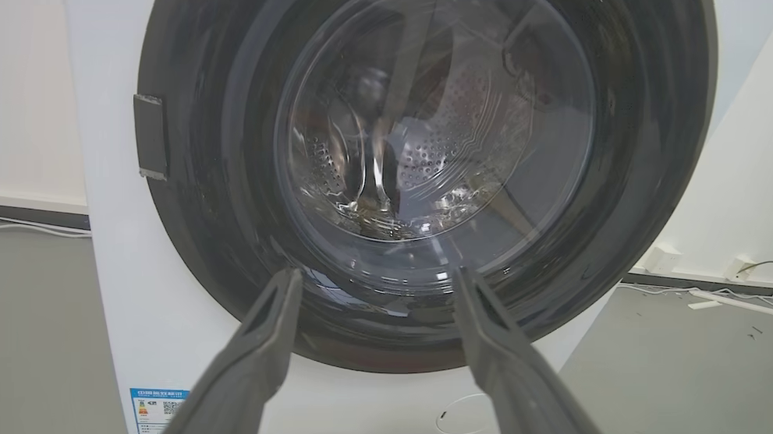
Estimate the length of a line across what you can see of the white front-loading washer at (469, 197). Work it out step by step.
Real size ~ 54.0 cm
Edges: (87, 197), (679, 197)
Size in pixels = 679 - 87 = 592 px
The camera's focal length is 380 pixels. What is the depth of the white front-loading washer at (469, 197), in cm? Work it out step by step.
Distance from the camera = focal length * real size / size in pixels = 380 * 54.0 / 592 = 34.7 cm
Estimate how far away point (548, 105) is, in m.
0.35
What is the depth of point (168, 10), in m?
0.24
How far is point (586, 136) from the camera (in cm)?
35.6
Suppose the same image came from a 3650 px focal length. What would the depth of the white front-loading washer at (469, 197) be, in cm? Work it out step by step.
Distance from the camera = focal length * real size / size in pixels = 3650 * 54.0 / 592 = 332.9 cm
